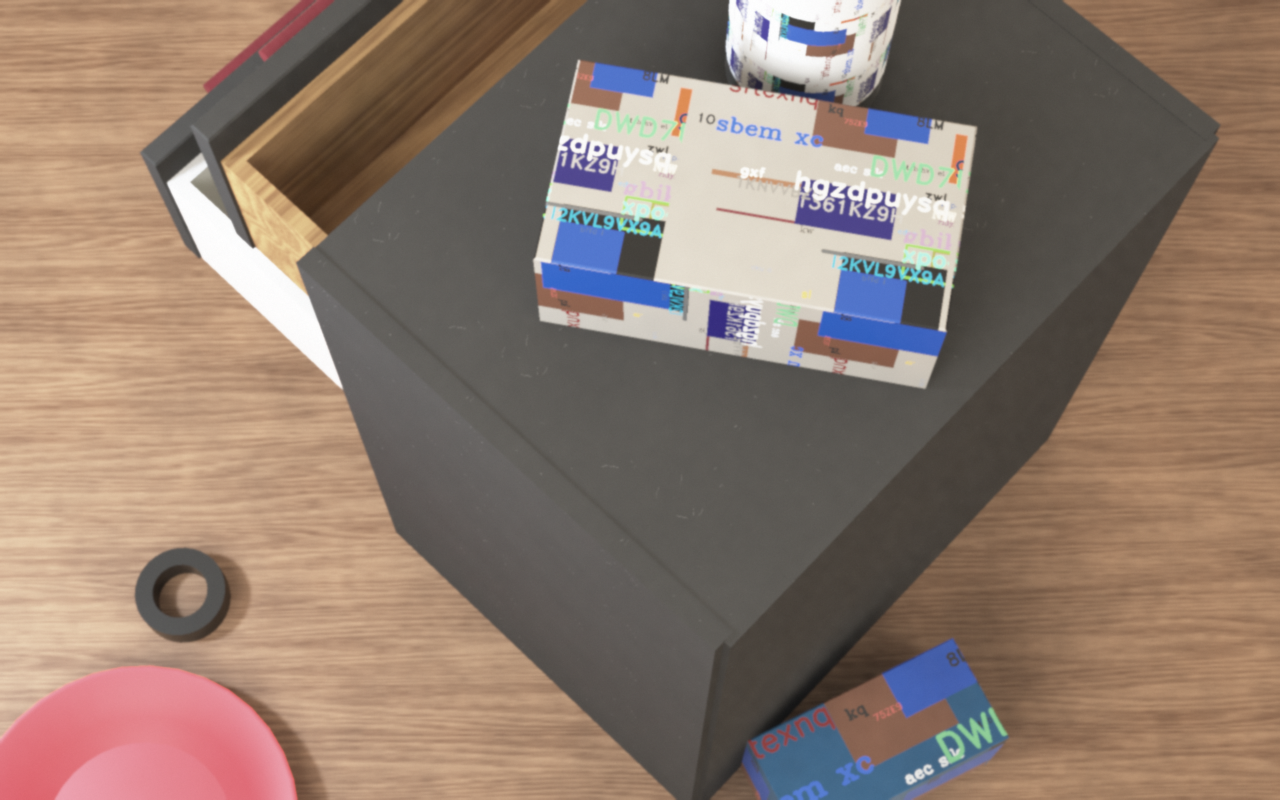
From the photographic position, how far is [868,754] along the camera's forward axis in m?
1.133

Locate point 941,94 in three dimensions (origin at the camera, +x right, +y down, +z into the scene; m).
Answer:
(0.131, -0.133, 0.915)

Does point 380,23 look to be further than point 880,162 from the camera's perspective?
Yes

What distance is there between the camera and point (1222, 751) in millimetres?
1217

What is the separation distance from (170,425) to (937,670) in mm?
488

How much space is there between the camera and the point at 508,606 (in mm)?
1145

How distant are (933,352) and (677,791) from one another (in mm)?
435

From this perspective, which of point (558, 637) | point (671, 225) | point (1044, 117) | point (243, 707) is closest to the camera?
point (671, 225)

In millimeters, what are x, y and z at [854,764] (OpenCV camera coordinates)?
(116, 196, 1131)

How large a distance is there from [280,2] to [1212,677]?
73.0 centimetres

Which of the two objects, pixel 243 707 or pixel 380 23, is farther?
pixel 243 707

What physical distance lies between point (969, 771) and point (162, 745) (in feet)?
1.525

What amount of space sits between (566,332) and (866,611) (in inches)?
13.70

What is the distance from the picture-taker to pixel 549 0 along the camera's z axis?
3.522ft

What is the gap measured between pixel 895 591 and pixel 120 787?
18.04 inches

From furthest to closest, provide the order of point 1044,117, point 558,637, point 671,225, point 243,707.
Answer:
point 243,707 > point 558,637 > point 1044,117 > point 671,225

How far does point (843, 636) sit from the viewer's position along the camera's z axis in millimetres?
1150

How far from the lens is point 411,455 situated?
1.022 metres

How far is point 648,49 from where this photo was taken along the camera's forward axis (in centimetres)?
92.2

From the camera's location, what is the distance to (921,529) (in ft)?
3.534

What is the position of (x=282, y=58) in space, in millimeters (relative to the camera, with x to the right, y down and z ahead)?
(-159, -152, 934)

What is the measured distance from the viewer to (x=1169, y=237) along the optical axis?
1.329 metres

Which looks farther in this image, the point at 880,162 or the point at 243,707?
the point at 243,707
